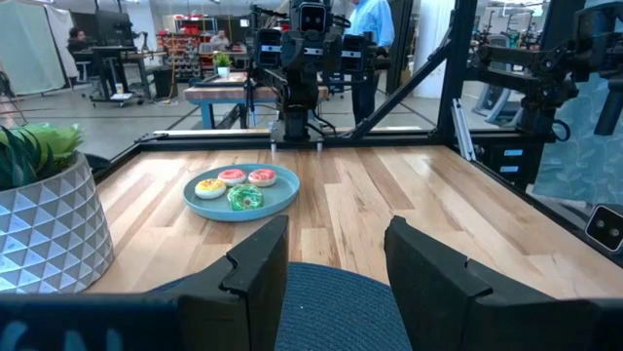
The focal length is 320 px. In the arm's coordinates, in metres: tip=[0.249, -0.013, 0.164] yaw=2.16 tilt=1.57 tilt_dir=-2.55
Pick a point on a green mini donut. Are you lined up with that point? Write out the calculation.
Green mini donut: pixel (245, 196)
Where the gripper would land if it went straight down: below the image
Offset right in the image ~ -0.121 m
Offset up in the image ~ 0.357 m
Image right, in the arm's axes = (cos(yaw), sin(yaw)) = (cos(2.16), sin(2.16)) = (-0.556, 0.831)
Image up, in the arm's axes = (-sin(yaw), cos(yaw)) = (-0.831, -0.556)
Move = offset right * image right + offset up * image up = -0.121 * (-0.556, 0.831) + 0.357 * (-0.831, -0.556) = (-0.229, -0.299) m
Goal = tip + move = (0.249, -0.013) + (-0.229, -0.299) = (0.020, -0.312) m
Length of the move = sqrt((-0.229)**2 + (-0.299)**2) = 0.377 m
Lined up (within 0.02 m)? 0.377 >= 0.02, so no
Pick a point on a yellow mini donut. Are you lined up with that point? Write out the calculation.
Yellow mini donut: pixel (210, 188)
Where the gripper would land if it went straight down: below the image
Offset right in the image ~ -0.185 m
Offset up in the image ~ 0.387 m
Image right, in the arm's axes = (cos(yaw), sin(yaw)) = (cos(2.16), sin(2.16)) = (-0.556, 0.831)
Image up, in the arm's axes = (-sin(yaw), cos(yaw)) = (-0.831, -0.556)
Move = offset right * image right + offset up * image up = -0.185 * (-0.556, 0.831) + 0.387 * (-0.831, -0.556) = (-0.219, -0.369) m
Goal = tip + move = (0.249, -0.013) + (-0.219, -0.369) = (0.030, -0.382) m
Length of the move = sqrt((-0.219)**2 + (-0.369)**2) = 0.429 m
Lined up (within 0.02 m)? 0.429 >= 0.02, so no
